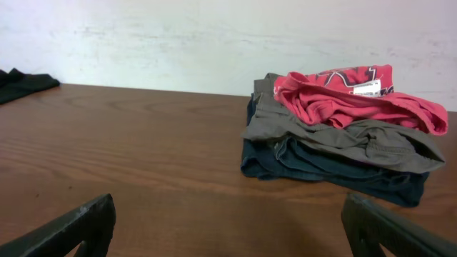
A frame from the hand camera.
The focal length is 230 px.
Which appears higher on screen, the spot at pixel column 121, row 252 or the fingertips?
the fingertips
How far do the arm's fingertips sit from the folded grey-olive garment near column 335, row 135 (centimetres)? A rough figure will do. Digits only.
25
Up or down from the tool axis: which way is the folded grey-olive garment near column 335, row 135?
down
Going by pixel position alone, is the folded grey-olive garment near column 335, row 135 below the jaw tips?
no
